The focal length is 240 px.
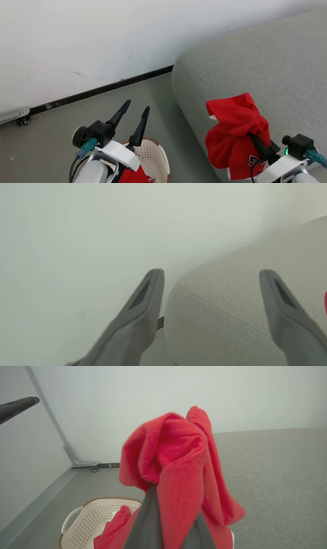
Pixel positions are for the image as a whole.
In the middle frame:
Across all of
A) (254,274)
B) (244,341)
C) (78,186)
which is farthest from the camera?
(78,186)

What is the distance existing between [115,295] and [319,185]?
1376mm

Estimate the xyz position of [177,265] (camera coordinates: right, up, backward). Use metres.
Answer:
(0.055, 0.034, -0.939)

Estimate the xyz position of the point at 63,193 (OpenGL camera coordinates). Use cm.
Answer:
(-24.4, 20.4, -64.9)

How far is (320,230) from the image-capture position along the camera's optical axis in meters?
0.819

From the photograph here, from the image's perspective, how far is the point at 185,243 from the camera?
915mm

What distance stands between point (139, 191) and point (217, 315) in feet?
1.476

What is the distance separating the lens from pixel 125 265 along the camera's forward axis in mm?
821

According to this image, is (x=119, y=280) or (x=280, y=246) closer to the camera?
(x=280, y=246)

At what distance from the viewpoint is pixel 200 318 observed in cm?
55.7

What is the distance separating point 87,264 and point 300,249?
2.080 feet

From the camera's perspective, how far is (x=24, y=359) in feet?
2.471

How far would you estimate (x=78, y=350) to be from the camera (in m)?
0.837

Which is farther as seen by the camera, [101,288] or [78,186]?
[101,288]

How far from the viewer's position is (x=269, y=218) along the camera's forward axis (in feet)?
3.791

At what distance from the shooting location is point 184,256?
36.91 inches

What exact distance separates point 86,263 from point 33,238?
0.146 metres
